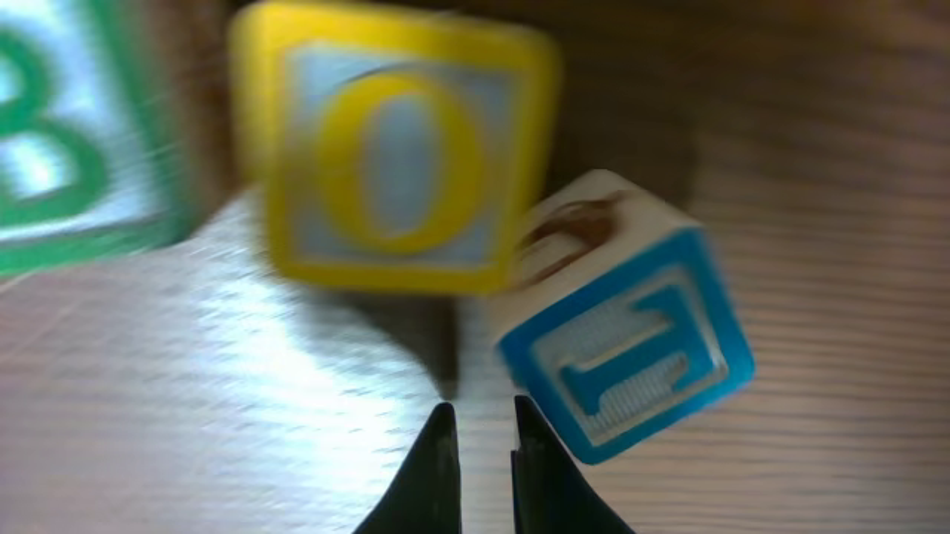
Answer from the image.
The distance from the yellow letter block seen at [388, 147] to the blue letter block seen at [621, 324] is 1.6 inches.
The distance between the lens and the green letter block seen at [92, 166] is 1.9 inches.
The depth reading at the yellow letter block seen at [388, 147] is 2.0 inches.
